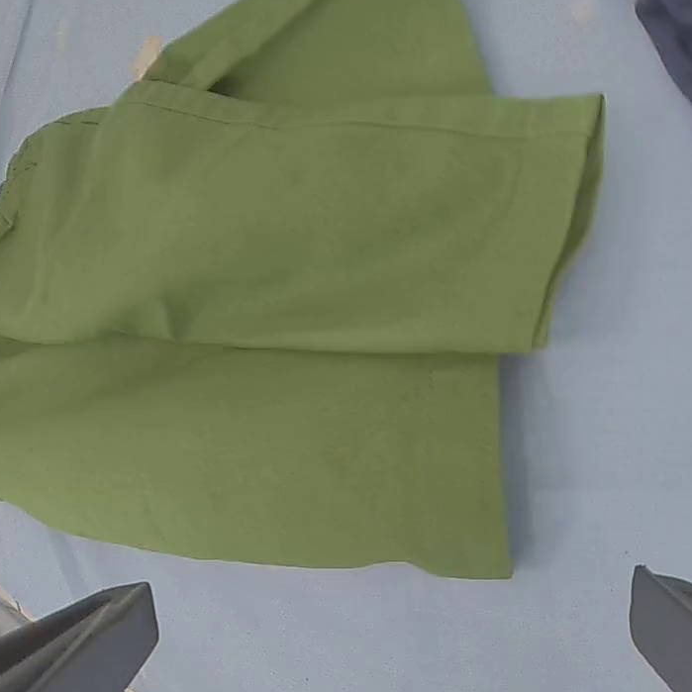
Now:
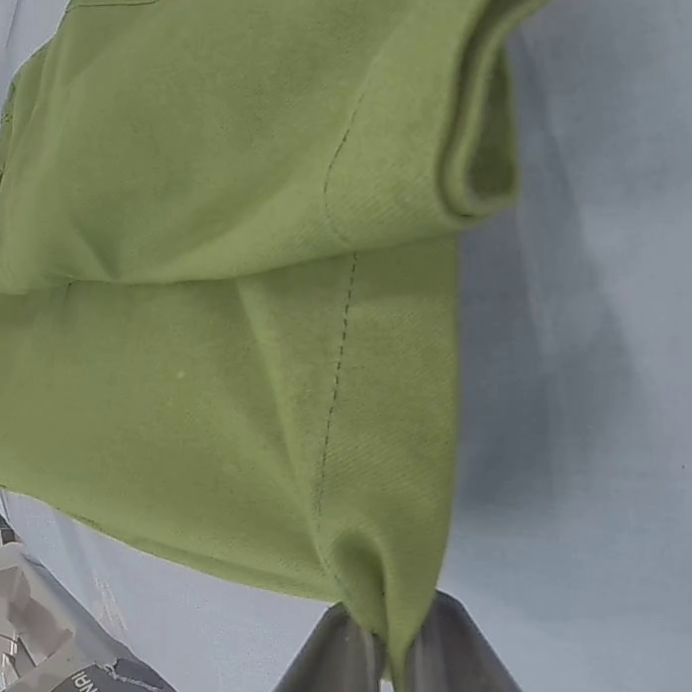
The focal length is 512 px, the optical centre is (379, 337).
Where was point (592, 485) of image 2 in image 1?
[558, 597]
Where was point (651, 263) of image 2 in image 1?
[602, 483]
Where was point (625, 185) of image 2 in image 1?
[592, 436]
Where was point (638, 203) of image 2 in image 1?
[598, 448]
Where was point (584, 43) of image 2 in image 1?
[580, 341]
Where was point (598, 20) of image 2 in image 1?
[591, 328]
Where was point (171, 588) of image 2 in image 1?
[206, 650]
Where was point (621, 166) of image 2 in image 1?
[591, 425]
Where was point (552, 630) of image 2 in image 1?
[530, 678]
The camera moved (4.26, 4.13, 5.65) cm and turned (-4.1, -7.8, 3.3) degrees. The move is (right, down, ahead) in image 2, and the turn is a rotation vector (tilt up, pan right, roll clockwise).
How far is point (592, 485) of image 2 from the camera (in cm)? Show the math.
Same point in image 1: (558, 597)
Lens distortion: too large to triangulate
Estimated depth ~ 8.7 cm
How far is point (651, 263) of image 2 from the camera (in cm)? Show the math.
Same point in image 1: (602, 483)
Lens distortion: too large to triangulate
Estimated depth ~ 7.9 cm
